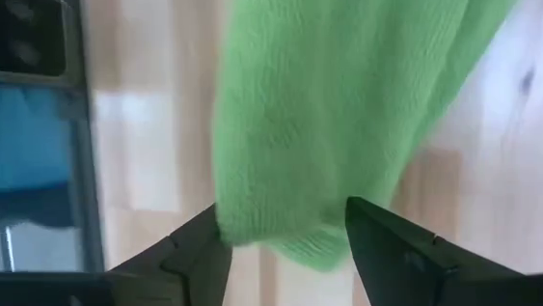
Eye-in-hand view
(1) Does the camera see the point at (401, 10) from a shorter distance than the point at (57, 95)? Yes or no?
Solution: yes
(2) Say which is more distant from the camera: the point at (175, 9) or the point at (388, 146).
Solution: The point at (175, 9), by depth.
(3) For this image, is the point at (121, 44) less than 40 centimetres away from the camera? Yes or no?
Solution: yes
